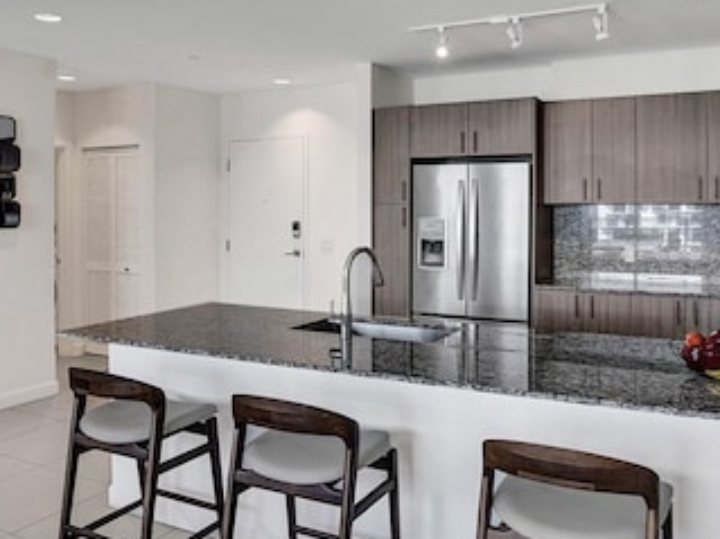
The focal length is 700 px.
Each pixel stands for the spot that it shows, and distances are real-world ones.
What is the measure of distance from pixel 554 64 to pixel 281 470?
13.1 feet

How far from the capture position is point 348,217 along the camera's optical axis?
6021 mm

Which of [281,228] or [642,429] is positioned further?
[281,228]

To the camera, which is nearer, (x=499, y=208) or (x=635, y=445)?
(x=635, y=445)

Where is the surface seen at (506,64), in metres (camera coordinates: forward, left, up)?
(5.26, -1.13, 1.59)

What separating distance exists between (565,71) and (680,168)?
1.13 m

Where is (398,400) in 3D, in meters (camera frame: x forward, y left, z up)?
(2.61, -0.14, -0.47)

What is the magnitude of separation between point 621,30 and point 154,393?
347cm

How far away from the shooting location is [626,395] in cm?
208

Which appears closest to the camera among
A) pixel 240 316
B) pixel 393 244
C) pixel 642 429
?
pixel 642 429

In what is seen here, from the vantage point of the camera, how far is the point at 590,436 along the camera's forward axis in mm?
2294

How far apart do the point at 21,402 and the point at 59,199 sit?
2382 mm

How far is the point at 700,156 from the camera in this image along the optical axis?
180 inches

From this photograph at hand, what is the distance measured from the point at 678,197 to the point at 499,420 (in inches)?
116

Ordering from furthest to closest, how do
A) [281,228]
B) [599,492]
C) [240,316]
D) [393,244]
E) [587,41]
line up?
[281,228], [393,244], [587,41], [240,316], [599,492]

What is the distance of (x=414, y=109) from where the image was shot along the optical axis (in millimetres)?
5184

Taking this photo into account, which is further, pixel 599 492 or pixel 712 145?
pixel 712 145

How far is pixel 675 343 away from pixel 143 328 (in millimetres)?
2263

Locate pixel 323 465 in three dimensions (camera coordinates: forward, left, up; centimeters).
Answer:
(230, 11, -61)

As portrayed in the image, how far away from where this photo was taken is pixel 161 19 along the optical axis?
3.97 metres

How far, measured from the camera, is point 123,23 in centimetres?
407

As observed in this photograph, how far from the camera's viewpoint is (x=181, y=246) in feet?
21.0

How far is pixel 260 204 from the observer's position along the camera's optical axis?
6.51m
